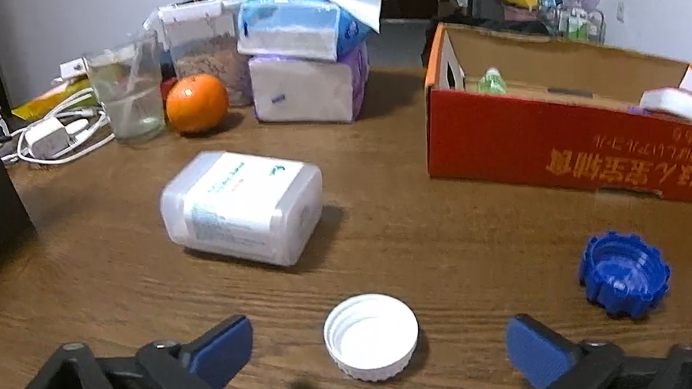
Q: Does nudging the white plastic bottle located at [241, 215] toward the right edge of the picture mean closing in on the white screw cap located at [370, 344] sideways?
A: Yes.
Q: If the white plastic bottle located at [241, 215] slides right in the image, does the sideways gap between it and the white screw cap located at [370, 344] get smaller?
A: Yes.
Q: Measuring sideways from the red cardboard box located at [603, 155], which edge of the frame, right or left, could a ruler reach in the shortest distance?
A: Right.
